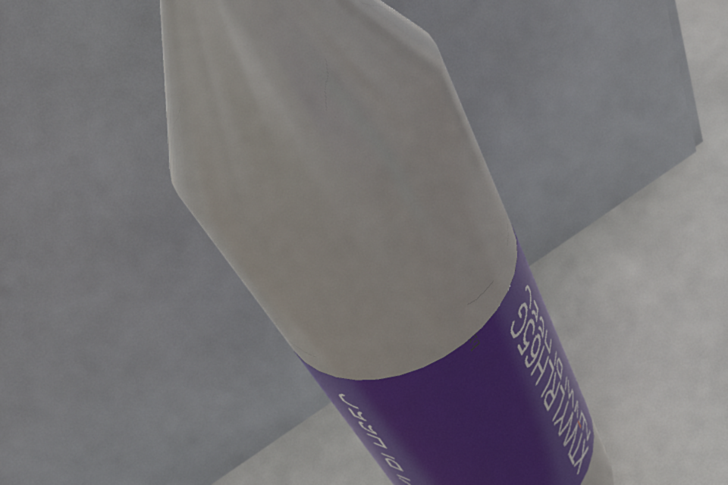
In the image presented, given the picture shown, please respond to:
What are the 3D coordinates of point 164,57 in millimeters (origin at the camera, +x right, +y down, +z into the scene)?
(-54, -50, 246)

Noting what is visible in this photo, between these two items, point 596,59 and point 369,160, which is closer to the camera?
point 369,160

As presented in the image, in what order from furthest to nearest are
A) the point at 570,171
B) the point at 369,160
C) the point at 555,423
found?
the point at 570,171 → the point at 555,423 → the point at 369,160

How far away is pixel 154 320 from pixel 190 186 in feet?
0.600

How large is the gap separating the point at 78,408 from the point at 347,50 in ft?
0.877

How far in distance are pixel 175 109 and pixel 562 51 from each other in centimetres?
25.0

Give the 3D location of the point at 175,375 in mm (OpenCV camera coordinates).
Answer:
(-92, 65, 445)

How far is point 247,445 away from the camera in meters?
0.490

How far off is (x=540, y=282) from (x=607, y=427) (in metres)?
0.100

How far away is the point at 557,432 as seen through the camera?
34.1cm

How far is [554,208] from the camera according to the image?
494 millimetres

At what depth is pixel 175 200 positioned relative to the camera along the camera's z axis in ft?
1.295

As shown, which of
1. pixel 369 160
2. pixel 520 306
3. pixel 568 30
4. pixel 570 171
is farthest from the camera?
pixel 570 171

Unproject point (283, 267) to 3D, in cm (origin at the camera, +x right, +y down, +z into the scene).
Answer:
(-2.3, 0.7, 25.7)

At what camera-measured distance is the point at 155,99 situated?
1.206 ft

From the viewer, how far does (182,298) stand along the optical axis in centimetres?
42.3

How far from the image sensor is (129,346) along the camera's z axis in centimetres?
42.4

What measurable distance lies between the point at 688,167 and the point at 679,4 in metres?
0.160

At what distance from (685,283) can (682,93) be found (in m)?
0.105

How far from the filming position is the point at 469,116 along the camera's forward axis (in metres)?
0.438

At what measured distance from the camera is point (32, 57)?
339 millimetres

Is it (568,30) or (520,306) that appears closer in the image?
(520,306)

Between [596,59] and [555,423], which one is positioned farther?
[596,59]
